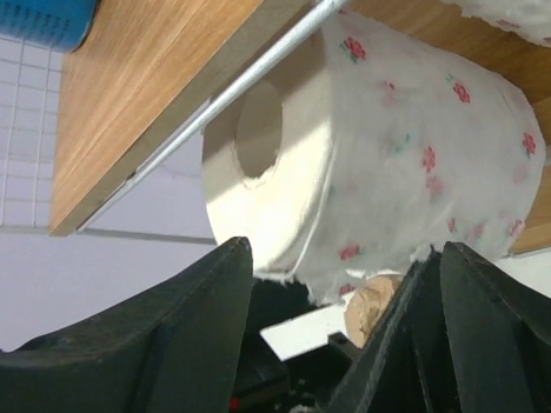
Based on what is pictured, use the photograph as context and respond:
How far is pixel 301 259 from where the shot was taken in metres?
0.18

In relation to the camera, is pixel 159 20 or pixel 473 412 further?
pixel 159 20

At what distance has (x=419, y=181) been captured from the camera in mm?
183

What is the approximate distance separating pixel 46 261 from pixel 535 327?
33.09 inches

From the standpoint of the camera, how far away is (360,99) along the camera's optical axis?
0.17 m

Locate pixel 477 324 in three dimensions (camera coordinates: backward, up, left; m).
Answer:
(-0.099, -0.024, -0.041)

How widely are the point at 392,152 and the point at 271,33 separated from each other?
0.243 ft

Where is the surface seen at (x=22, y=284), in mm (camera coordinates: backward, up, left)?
(-802, -110, 357)

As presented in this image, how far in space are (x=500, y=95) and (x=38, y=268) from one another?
765 millimetres

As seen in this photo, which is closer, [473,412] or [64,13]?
[473,412]

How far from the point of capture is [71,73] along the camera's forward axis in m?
0.28

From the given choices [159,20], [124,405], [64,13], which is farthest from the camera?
[64,13]

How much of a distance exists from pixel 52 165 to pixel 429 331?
21.3 centimetres

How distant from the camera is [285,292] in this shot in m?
0.29

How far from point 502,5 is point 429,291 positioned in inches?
4.46

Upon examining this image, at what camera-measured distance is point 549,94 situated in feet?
0.70

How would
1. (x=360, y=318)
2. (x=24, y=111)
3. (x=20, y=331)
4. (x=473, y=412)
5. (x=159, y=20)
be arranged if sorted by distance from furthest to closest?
(x=20, y=331) > (x=360, y=318) > (x=24, y=111) > (x=159, y=20) > (x=473, y=412)

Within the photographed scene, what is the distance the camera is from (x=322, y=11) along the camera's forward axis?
10.7cm

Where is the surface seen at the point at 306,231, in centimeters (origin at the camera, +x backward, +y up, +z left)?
(-17.8, -0.8, -1.1)

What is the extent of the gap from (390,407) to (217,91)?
138 millimetres

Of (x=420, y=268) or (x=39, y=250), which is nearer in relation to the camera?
(x=420, y=268)

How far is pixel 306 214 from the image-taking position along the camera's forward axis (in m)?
0.17

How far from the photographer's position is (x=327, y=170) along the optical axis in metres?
0.17
